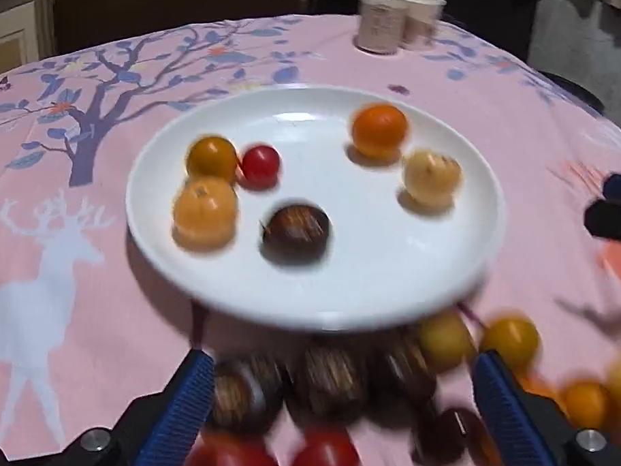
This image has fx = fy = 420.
The small orange at (380, 127) and the white plate at (391, 266): distance? In centimetres, please.
~11.8 centimeters

width of the small orange at (380, 127)? In centimetres, please.
Around 4.2 centimeters, I'd say.

I want to know how far the red apple at (327, 462) is from the camera. In centimetres, please.
The depth is 15.6 centimeters.

which one is more distant the white plate at (391, 266) or the small orange at (380, 127)
It would be the small orange.

